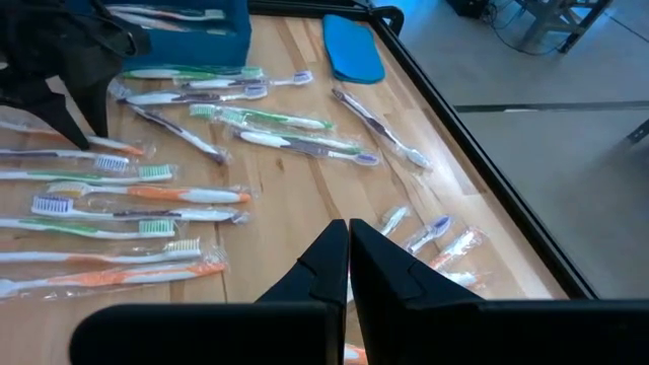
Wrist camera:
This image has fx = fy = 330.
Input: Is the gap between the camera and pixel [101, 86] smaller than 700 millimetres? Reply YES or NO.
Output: YES
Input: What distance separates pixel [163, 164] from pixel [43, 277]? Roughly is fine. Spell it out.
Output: one hundred forty-five millimetres
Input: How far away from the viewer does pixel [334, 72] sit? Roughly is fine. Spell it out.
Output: five hundred thirty-nine millimetres
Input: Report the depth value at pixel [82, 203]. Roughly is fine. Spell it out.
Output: three hundred eleven millimetres
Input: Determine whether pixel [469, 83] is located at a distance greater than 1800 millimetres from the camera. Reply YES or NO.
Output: YES
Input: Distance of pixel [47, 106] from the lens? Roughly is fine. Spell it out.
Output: two hundred ninety-two millimetres
